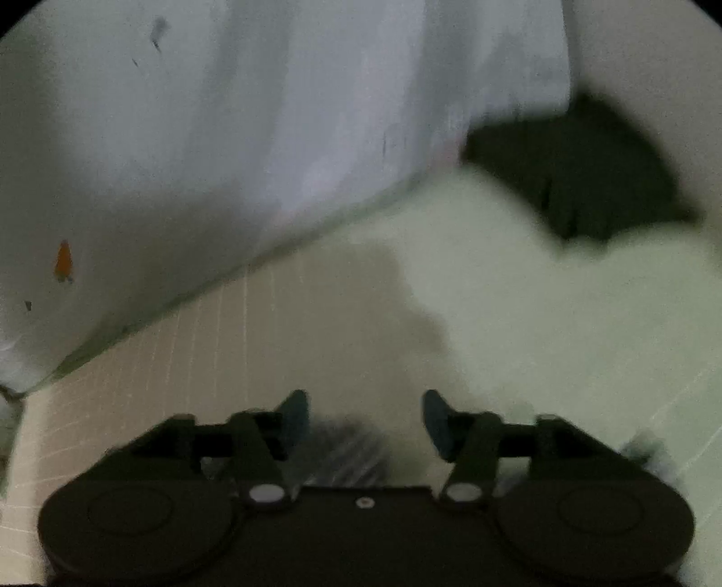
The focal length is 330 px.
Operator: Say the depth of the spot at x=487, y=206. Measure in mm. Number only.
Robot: 375
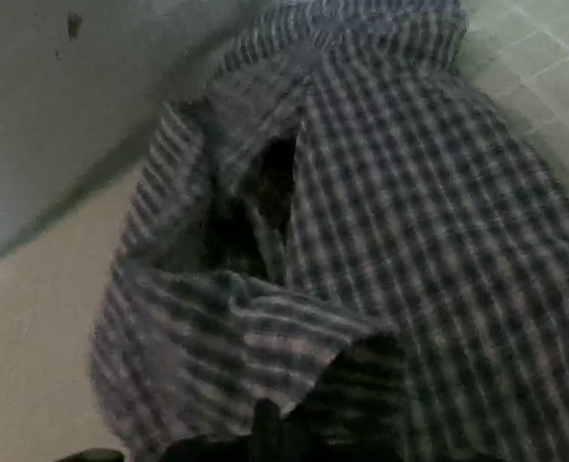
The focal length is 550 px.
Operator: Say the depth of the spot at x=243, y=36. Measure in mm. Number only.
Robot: 479
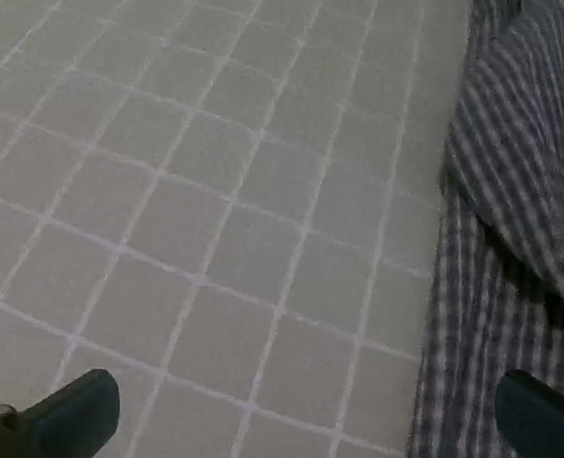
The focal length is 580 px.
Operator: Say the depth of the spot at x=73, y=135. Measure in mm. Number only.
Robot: 292
